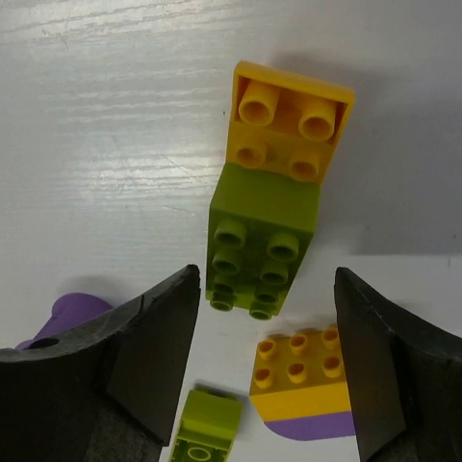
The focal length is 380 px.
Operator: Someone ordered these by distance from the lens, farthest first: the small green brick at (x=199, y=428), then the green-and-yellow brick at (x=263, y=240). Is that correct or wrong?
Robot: Correct.
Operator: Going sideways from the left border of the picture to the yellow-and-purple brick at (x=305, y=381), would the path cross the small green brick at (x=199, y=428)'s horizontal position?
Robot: Yes.
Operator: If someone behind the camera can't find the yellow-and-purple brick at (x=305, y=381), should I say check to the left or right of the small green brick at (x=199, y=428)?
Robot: Right.
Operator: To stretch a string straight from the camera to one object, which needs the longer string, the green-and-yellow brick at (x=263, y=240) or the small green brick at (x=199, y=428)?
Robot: The small green brick.
